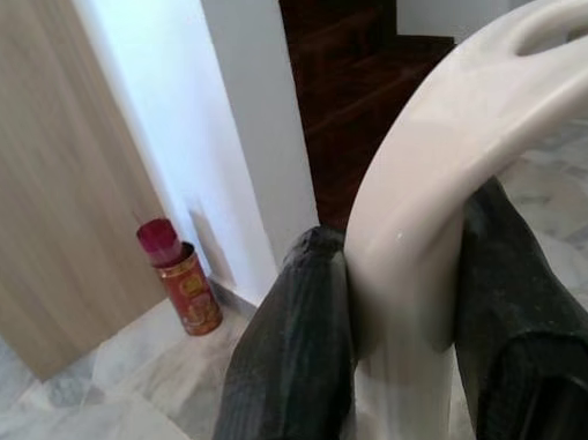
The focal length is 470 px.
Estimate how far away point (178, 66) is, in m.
0.797
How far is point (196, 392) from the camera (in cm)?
101.0
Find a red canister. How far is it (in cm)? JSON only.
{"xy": [173, 258], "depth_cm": 101.6}
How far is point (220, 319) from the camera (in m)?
1.163
